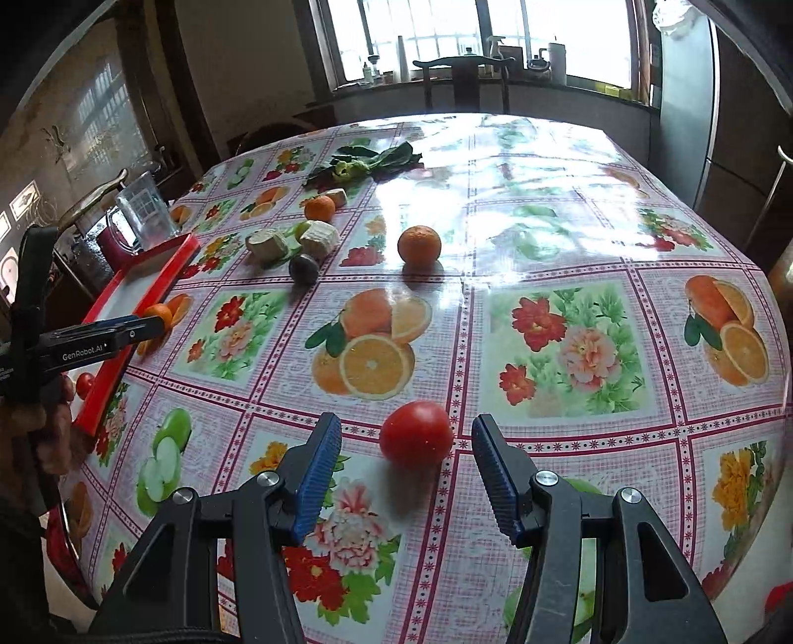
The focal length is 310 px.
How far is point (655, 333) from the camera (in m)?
0.136
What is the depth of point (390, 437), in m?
0.130
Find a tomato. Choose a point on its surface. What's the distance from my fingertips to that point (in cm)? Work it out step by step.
Where the fingertips would meet: at (407, 425), depth ≈ 12.9 cm
Tomato: at (417, 434), depth ≈ 12.5 cm
Ahead = object depth − fingertip depth = 12.5 − 12.9 = -0.4 cm
Right of the fingertips ≈ 0.4 cm
Down from the fingertips ≈ 0.3 cm
Distance = √(ahead² + right² + down²) = √((-0.4)² + 0.4² + 0.3²) = 0.6 cm
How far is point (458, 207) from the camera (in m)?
0.289
